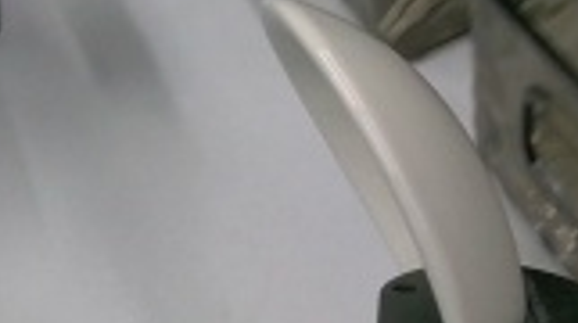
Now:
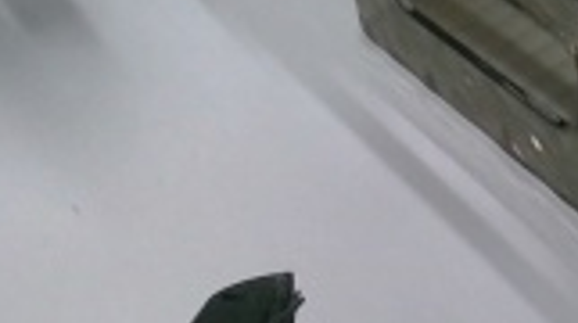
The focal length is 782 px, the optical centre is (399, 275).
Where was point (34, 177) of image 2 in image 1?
[86, 281]
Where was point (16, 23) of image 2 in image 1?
[87, 70]
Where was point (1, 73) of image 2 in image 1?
[65, 134]
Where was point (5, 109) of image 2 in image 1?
[64, 183]
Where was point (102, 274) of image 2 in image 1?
out of view
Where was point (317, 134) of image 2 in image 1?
hidden
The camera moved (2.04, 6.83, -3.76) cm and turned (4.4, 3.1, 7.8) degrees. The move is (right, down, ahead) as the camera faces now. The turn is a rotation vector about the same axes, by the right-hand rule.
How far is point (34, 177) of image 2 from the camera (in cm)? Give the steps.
In image 1: (86, 281)
Lens distortion: small
Corrected for the turn = (86, 281) rotated by (-4.4, -3.1, -7.8) degrees = (42, 389)
Disparity in y = 389 - 177 = 212 px
Pixels from centre = 389 - 275 = 114 px
Depth = (focal length * move down - pixels from centre * move ahead) / disparity = (782 * 6.83 - 114 * (-3.76)) / 212 = (5341.06 - (-428.64)) / 212 = 5769.7 / 212 = 27.2 cm
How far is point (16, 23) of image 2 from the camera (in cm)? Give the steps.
In image 1: (87, 70)
Lens distortion: small
Corrected for the turn = (87, 70) rotated by (-4.4, -3.1, -7.8) degrees = (21, 176)
Disparity in y = 176 - 23 = 153 px
Pixels from centre = 176 - 275 = -99 px
Depth = (focal length * move down - pixels from centre * move ahead) / disparity = (782 * 6.83 - (-99) * (-3.76)) / 153 = (5341.06 - 372.24) / 153 = 4968.82 / 153 = 32.5 cm
